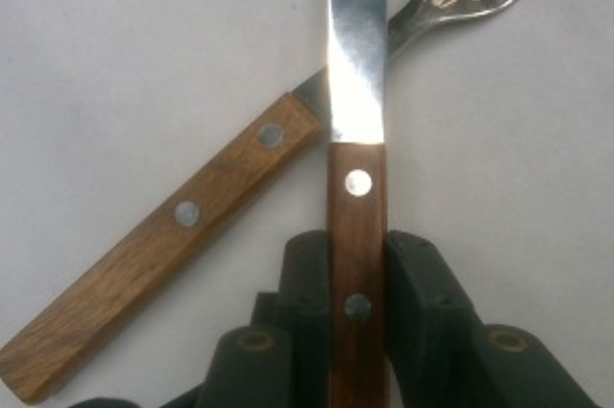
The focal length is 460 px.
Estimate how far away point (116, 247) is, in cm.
10.8
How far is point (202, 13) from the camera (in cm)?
12.6
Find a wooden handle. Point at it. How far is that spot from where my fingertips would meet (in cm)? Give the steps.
Where the fingertips would meet: at (351, 263), depth ≈ 11.2 cm
Wooden handle: at (49, 350), depth ≈ 10.7 cm
Ahead = object depth - fingertip depth = 10.7 - 11.2 = -0.5 cm
Right of the fingertips ≈ -7.2 cm
Down from the fingertips ≈ 2.0 cm
Straight-line distance = sqrt(ahead^2 + right^2 + down^2) = sqrt((-0.5)^2 + (-7.2)^2 + 2.0^2) = 7.5 cm
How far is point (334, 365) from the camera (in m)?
0.086
